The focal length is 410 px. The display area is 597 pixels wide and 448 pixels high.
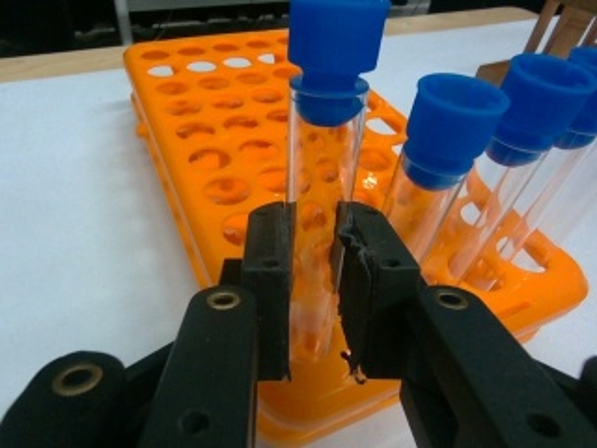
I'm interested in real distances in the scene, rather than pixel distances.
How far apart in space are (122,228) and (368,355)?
16.3 cm

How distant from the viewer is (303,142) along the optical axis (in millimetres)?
71

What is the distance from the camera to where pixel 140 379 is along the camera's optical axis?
0.214 ft

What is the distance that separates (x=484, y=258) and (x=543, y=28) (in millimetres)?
307

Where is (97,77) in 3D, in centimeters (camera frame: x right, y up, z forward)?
(-16.1, 11.7, 31.4)

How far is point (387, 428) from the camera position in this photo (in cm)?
14.9

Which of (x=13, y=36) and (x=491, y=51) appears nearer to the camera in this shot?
(x=491, y=51)

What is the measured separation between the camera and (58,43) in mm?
1402

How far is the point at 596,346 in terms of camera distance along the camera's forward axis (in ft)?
0.609

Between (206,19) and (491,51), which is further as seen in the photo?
(206,19)

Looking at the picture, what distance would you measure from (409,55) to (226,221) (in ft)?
1.097

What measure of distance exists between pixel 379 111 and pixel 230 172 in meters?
0.097

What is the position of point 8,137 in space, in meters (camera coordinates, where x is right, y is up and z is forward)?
(-0.185, 0.055, 0.246)

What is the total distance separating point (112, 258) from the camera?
189mm

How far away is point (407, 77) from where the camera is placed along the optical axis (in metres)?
0.367

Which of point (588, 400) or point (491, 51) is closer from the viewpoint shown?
point (588, 400)

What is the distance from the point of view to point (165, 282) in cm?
18.3
